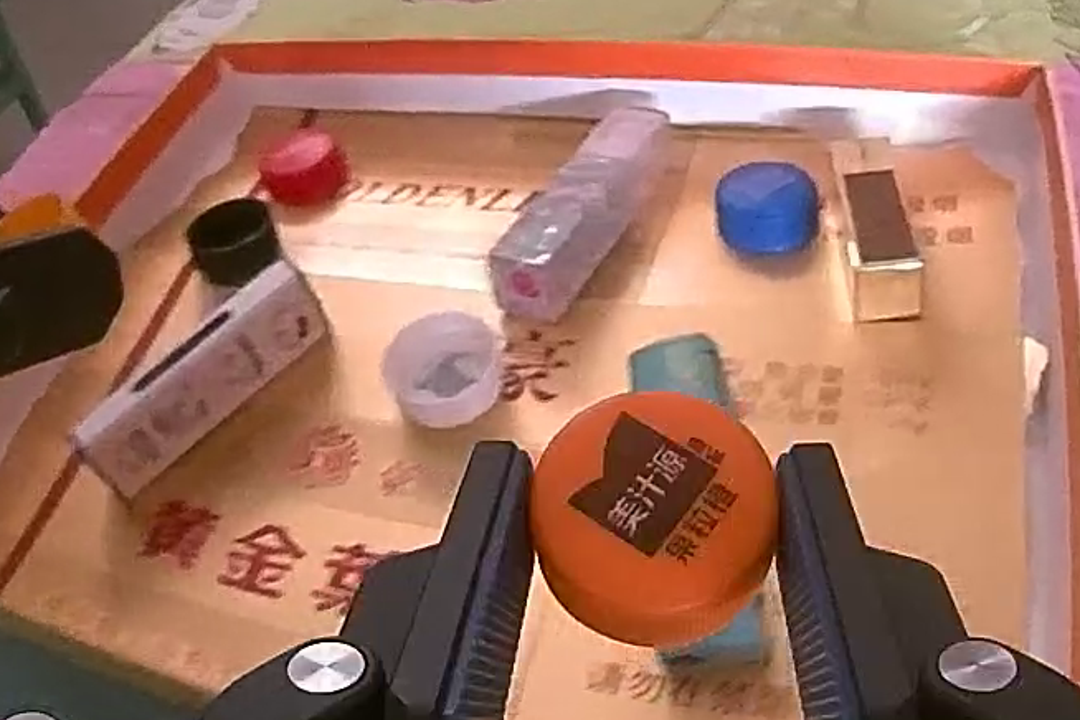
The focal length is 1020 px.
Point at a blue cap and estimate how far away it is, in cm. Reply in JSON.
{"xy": [767, 205], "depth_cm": 28.2}
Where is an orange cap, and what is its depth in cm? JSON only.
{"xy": [658, 511], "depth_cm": 11.4}
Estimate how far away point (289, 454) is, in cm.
24.7
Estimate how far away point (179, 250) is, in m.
0.313
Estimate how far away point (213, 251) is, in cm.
29.1
